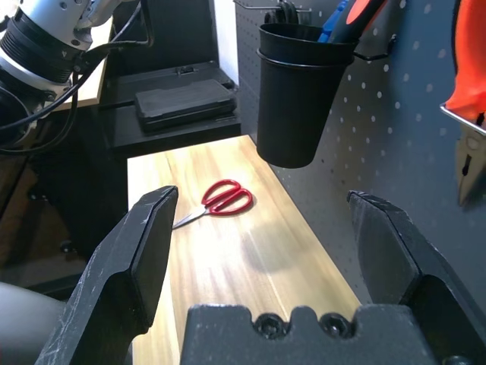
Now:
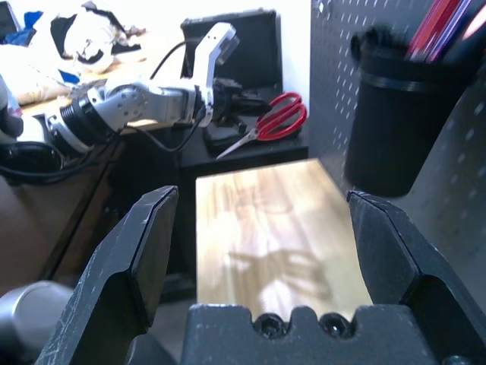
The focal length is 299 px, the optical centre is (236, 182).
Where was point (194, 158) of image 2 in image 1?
[127, 138]
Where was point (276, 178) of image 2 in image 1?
[209, 155]
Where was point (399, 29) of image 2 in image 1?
[306, 7]
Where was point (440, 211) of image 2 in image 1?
[346, 180]
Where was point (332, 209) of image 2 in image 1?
[262, 183]
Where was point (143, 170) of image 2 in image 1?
[71, 153]
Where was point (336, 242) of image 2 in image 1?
[265, 214]
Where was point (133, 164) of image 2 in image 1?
[58, 147]
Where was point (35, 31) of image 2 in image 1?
out of view
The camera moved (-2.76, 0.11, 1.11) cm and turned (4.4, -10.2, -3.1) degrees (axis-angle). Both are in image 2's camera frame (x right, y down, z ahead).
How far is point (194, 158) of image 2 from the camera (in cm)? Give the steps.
Match in image 1: (127, 138)
Lens distortion: small
Without the rotation = (127, 138) rotated by (-4.4, 10.2, 3.1) degrees = (187, 159)
Shift in x = 187 - 194 = -7 px, too small to triangulate
Estimated depth ~ 97.6 cm
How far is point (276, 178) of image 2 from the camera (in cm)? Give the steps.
Match in image 1: (209, 155)
Lens distortion: small
Without the rotation = (209, 155) rotated by (-4.4, 10.2, 3.1) degrees = (263, 178)
Shift in x = 263 - 276 = -13 px
Pixels from centre = 263 - 236 = 27 px
Depth = (focal length * move right - pixels from centre * move ahead) / shift = (299 * (-2.76) - 27 * 1.11) / (-13) = (-825.24 - 29.97) / (-13) = -855.21 / (-13) = 65.8 cm
